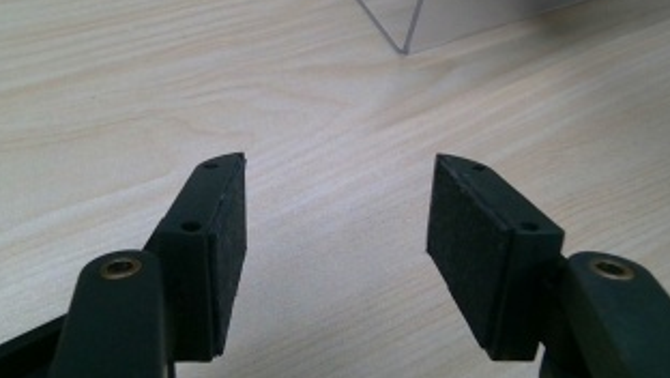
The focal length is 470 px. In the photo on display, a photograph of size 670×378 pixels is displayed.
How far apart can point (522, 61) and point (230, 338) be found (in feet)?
0.563

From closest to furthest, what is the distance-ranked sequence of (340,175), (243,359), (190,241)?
(190,241), (243,359), (340,175)

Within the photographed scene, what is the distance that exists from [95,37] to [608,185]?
214 millimetres

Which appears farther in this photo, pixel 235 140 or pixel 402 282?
pixel 235 140

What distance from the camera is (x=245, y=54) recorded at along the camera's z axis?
0.639 feet

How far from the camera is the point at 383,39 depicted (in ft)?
0.688

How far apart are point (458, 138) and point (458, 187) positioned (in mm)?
94

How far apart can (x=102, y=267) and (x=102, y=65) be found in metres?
0.140

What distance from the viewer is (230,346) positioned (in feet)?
0.437

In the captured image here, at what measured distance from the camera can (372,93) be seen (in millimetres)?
192

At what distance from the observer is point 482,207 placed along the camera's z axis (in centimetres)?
8.6

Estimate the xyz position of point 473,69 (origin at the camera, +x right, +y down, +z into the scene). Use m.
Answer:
(0.060, -0.052, 0.206)

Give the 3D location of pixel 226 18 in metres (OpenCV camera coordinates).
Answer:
(-0.049, -0.076, 0.205)

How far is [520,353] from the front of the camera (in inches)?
3.34

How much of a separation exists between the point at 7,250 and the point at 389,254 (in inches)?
4.81

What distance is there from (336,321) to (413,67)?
0.116 metres

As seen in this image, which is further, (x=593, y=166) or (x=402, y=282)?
(x=593, y=166)

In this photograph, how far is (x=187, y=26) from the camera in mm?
200

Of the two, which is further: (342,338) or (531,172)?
(531,172)

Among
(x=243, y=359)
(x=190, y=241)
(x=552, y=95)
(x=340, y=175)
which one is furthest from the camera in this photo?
(x=552, y=95)

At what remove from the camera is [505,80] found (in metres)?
0.205

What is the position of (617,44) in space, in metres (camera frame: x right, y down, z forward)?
(0.133, -0.068, 0.227)

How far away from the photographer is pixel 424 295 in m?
0.149
